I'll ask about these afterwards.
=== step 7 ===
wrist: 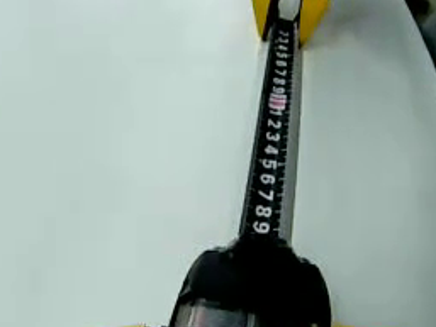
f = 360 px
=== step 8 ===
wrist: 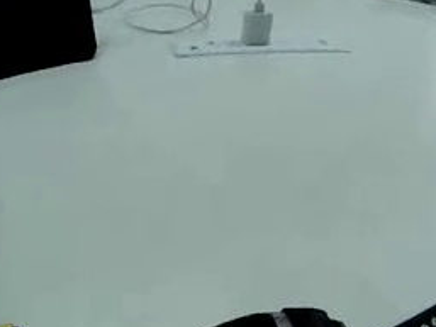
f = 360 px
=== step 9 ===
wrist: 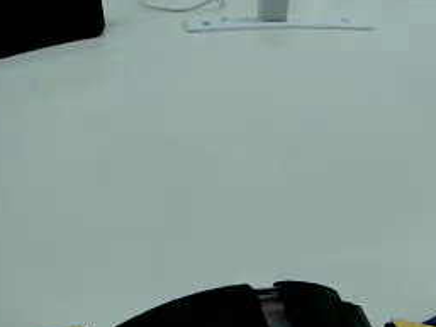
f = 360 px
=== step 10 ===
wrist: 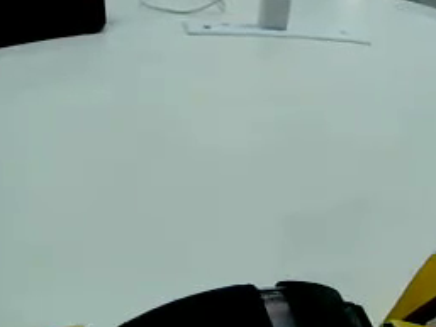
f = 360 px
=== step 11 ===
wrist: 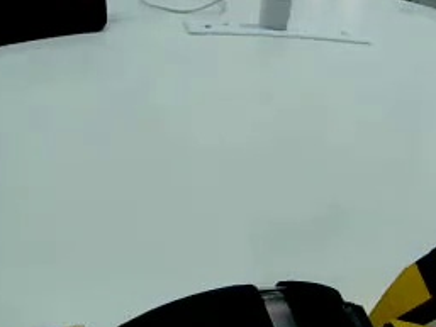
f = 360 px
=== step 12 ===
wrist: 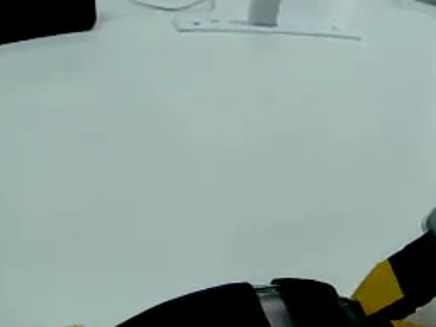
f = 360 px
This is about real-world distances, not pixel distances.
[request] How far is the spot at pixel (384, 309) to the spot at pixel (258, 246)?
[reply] They're about 0.080 meters apart.
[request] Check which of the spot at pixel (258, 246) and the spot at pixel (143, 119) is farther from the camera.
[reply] The spot at pixel (143, 119) is more distant.
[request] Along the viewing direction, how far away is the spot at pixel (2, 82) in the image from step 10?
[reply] Roughly 0.321 meters from the viewpoint.
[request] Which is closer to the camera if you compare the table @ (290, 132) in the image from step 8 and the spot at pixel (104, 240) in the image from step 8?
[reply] The spot at pixel (104, 240) in the image from step 8 sits closer.
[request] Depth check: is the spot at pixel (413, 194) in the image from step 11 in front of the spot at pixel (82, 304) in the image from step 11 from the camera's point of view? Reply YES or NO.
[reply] NO
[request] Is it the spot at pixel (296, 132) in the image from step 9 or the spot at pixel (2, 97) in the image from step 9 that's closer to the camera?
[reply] The spot at pixel (296, 132) in the image from step 9 is closer to the camera.
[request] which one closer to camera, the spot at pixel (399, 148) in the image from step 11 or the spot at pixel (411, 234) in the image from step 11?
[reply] That would be the spot at pixel (411, 234) in the image from step 11.
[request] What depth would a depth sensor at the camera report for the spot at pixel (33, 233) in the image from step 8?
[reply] It's 0.232 meters away.
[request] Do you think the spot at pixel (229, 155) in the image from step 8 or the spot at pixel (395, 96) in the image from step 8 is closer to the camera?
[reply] The spot at pixel (229, 155) in the image from step 8 is closest.
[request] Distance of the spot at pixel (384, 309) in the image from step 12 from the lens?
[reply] Estimated at 0.131 meters.
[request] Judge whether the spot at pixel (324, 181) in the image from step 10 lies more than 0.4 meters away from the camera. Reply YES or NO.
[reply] NO
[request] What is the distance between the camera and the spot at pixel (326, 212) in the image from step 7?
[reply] Roughly 0.191 meters.
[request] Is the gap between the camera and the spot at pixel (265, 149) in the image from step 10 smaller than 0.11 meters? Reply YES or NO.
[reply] NO
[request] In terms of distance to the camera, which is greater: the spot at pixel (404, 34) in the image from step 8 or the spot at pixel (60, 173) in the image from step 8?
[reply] Looks like the spot at pixel (404, 34) in the image from step 8.
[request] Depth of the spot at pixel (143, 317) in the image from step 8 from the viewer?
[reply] I'd say 0.191 meters.
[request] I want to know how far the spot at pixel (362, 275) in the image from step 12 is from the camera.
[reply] Somewhere near 0.181 meters.
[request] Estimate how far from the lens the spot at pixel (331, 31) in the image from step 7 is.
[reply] Somewhere near 0.296 meters.
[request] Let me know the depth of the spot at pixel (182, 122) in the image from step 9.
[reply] Around 0.281 meters.
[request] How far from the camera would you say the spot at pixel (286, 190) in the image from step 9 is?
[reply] 0.223 meters, roughly.
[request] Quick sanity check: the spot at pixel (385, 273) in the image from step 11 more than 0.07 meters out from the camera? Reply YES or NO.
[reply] YES
